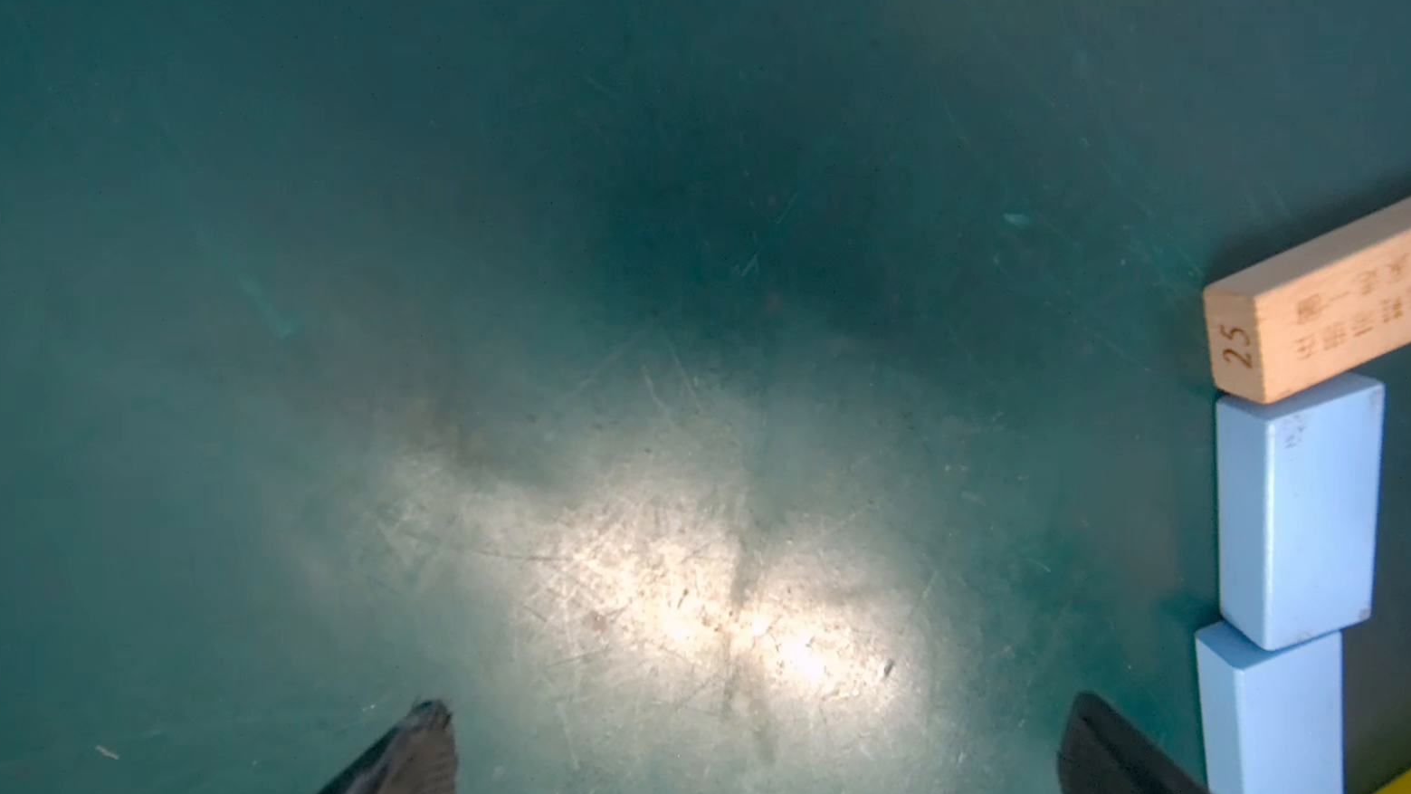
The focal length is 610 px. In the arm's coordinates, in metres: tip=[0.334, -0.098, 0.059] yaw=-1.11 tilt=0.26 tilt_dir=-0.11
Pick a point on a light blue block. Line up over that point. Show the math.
Light blue block: pixel (1302, 447)
Spot straight below the gripper: (735, 526)
Offset right in the picture ≈ 0.127 m
Offset up in the picture ≈ 0.016 m
Picture right, in the arm's axes = (cos(yaw), sin(yaw)) = (cos(-1.11), sin(-1.11)) = (0.445, -0.896)
Picture up, in the arm's axes = (-sin(yaw), cos(yaw)) = (0.896, 0.445)
Move = offset right × picture right + offset up × picture up = 0.127 × (0.445, -0.896) + 0.016 × (0.896, 0.445) = (0.071, -0.107) m
New position = tip + move = (0.334, -0.098) + (0.071, -0.107) = (0.405, -0.205) m
Length of the move = √(0.071² + (-0.107)²) = 0.128 m
Lined up before moving (within 0.02 m)? 0.128 ≥ 0.02, so no
